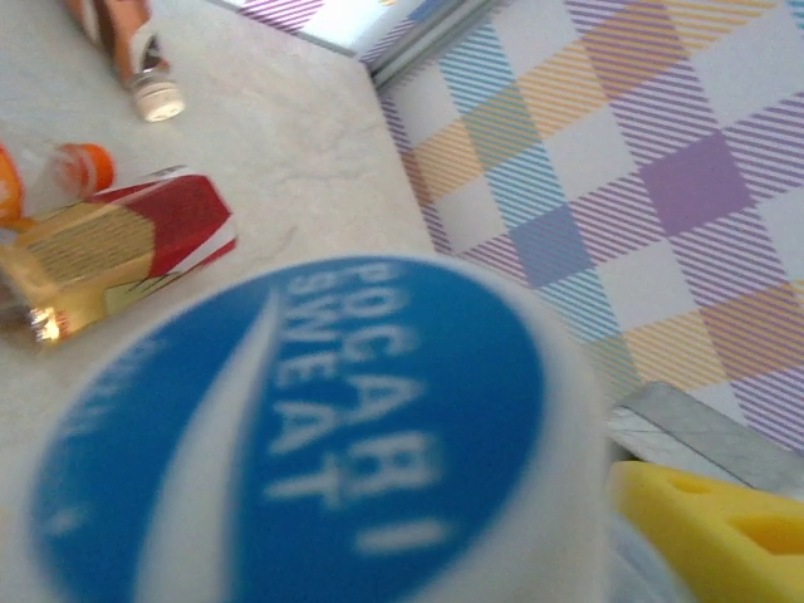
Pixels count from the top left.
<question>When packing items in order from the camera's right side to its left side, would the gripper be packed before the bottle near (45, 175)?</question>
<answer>Yes</answer>
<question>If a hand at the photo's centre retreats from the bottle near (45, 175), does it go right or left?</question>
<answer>Right</answer>
